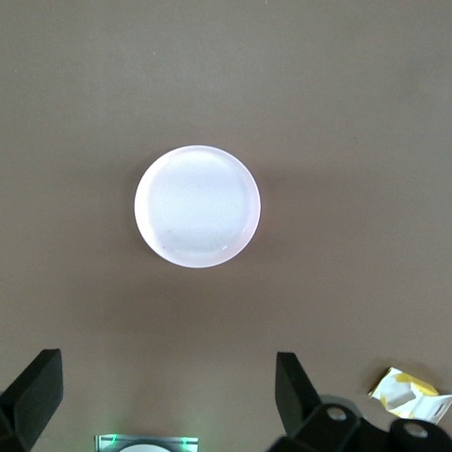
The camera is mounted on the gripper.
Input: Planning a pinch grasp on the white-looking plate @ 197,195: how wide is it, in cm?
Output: about 18.5 cm
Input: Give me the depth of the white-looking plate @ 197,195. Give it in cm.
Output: about 54.7 cm
